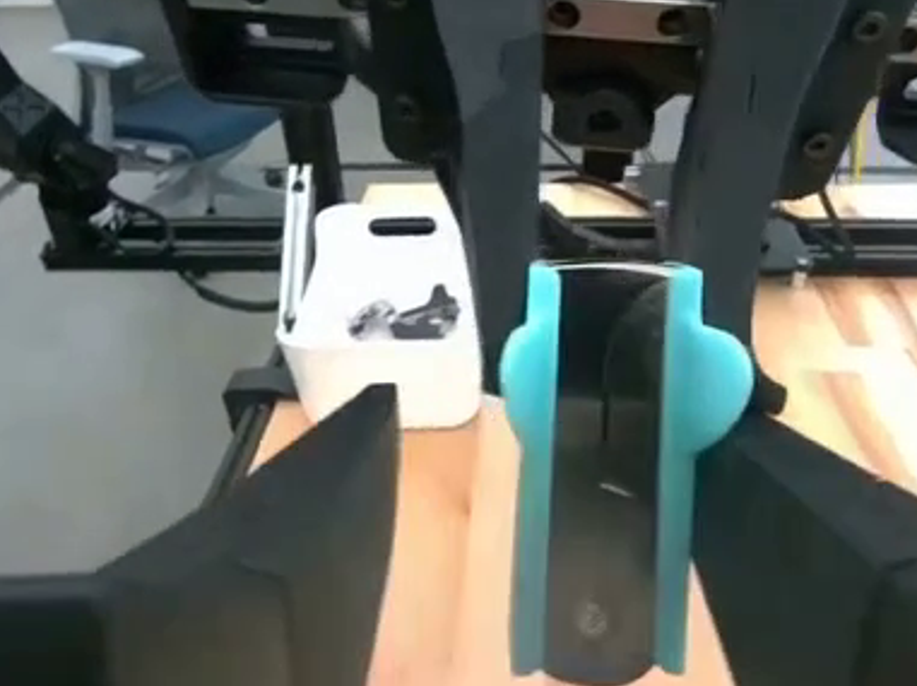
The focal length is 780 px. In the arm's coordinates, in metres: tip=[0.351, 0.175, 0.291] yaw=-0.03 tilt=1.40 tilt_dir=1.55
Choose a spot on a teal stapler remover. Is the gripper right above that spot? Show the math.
Teal stapler remover: at (605, 456)
Spot straight below the gripper: (539, 414)
Offset right in the image: about 0.007 m
Offset up in the image: about -0.015 m
Image right, in the arm's axes = (cos(yaw), sin(yaw)) = (cos(-0.03), sin(-0.03)) = (1.000, -0.030)
Image up, in the arm's axes = (-sin(yaw), cos(yaw)) = (0.030, 1.000)
Move = offset right * image right + offset up * image up = 0.007 * (1.000, -0.030) + (-0.015) * (0.030, 1.000) = (0.007, -0.015) m
Target = tip + move = (0.351, 0.175) + (0.007, -0.015) = (0.358, 0.160) m
Distance to move = sqrt(0.007^2 + (-0.015)^2) = 0.017 m
Lined up (within 0.02 m)? 0.017 < 0.02, so yes
